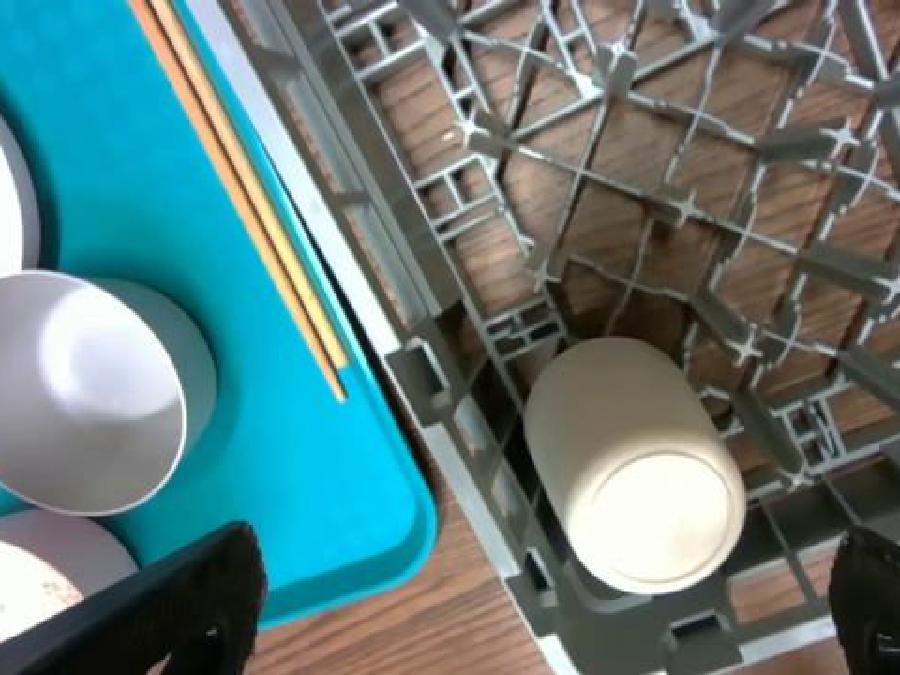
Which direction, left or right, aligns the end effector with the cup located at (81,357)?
left
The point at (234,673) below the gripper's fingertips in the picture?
yes
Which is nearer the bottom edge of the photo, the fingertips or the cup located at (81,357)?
the fingertips
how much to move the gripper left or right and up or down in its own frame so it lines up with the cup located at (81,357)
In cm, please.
left: 24.7 centimetres; down: 7.2 centimetres
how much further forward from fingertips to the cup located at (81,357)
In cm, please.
approximately 21.2 centimetres
